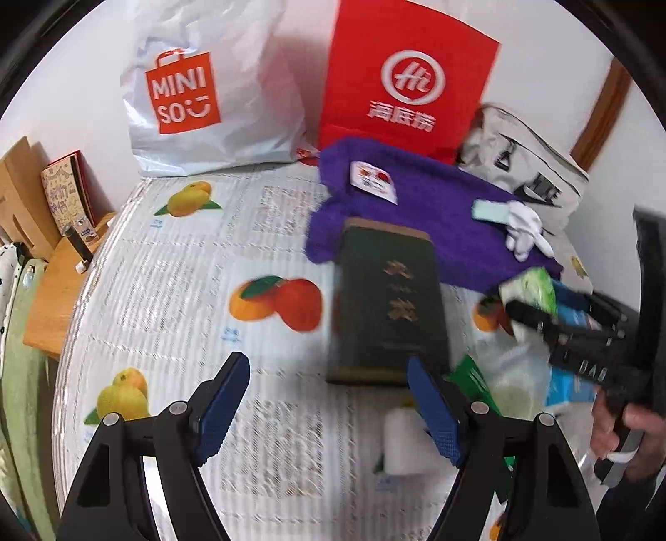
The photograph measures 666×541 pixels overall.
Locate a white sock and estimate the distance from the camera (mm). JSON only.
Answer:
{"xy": [523, 229], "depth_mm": 271}

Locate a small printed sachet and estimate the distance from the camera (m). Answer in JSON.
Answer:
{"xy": [373, 181], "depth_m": 0.307}

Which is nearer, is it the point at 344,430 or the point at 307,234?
the point at 344,430

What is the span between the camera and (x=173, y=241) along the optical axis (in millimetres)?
232

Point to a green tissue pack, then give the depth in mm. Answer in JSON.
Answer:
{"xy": [533, 287], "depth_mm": 161}

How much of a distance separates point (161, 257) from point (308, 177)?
8.20 inches

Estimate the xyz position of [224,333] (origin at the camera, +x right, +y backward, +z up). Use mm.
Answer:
(-85, -195, -37)

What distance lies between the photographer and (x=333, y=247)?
0.225 metres

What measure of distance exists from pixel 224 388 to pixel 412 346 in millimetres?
110

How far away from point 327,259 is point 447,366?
0.145m

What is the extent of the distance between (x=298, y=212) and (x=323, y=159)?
3.10 inches

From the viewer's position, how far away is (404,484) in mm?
150

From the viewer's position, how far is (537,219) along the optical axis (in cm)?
25.9

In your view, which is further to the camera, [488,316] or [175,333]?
[488,316]

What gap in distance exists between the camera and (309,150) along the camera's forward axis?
34.3 cm

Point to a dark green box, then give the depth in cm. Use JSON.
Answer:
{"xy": [389, 308], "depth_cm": 15.9}

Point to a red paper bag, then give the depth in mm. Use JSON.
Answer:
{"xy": [406, 79], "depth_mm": 241}

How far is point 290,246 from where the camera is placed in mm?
250

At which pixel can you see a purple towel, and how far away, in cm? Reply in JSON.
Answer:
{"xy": [437, 225], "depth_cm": 30.3}

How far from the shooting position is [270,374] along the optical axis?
0.185m

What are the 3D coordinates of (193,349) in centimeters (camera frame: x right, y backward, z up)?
(-11.0, -18.3, -4.9)

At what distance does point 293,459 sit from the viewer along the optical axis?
15.4 cm

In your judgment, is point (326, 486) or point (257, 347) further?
point (257, 347)
